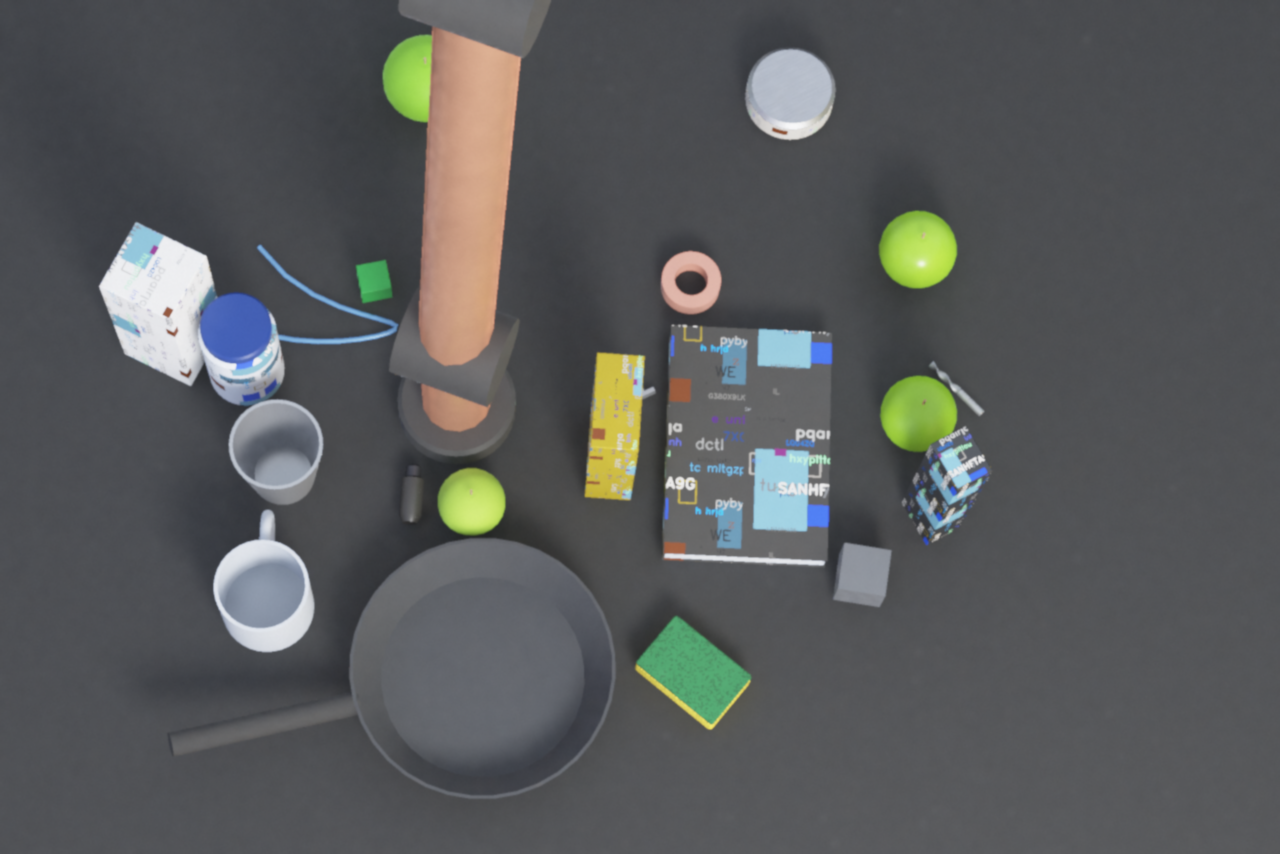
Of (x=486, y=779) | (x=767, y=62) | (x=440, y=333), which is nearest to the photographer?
(x=440, y=333)

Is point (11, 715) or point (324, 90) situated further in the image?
point (324, 90)

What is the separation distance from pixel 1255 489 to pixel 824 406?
1.366 feet

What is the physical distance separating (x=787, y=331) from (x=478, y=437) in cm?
31.0

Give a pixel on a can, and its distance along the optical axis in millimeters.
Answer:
[790, 93], 2900 millimeters

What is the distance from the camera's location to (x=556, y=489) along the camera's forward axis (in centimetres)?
281.3

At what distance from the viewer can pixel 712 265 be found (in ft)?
9.39

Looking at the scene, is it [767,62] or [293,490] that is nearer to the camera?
[293,490]

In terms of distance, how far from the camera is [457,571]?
277.1cm

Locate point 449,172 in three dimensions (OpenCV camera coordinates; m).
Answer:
(-0.145, -0.193, 2.287)

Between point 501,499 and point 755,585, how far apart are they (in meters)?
0.25

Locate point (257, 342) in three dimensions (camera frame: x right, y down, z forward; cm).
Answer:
(-34.3, -7.6, 269.7)

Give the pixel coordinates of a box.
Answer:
(159, 301)

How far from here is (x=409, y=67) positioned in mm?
2847

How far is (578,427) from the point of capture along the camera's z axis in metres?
2.83

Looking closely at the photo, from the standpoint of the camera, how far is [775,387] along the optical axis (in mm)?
2826

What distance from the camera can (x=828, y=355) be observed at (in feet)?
9.31

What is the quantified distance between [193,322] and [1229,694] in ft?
3.32

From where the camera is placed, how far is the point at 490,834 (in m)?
2.72
